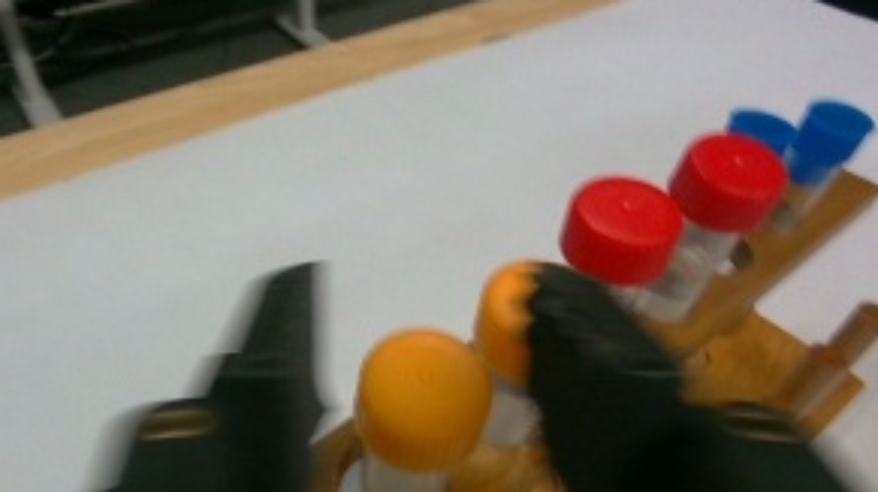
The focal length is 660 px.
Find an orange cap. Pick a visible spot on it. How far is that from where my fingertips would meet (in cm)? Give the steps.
Where the fingertips would meet: pixel (420, 340), depth ≈ 11.4 cm
Orange cap: pixel (423, 387), depth ≈ 10.9 cm
Ahead = object depth - fingertip depth = 10.9 - 11.4 = -0.5 cm
Right of the fingertips ≈ 0.0 cm
Down from the fingertips ≈ 0.8 cm
Distance = √(ahead² + right² + down²) = √((-0.5)² + 0.0² + 0.8²) = 0.9 cm
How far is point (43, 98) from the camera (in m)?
1.546
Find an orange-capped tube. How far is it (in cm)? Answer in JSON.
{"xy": [508, 288], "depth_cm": 10.0}
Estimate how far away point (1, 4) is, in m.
1.405
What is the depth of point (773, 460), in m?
0.060
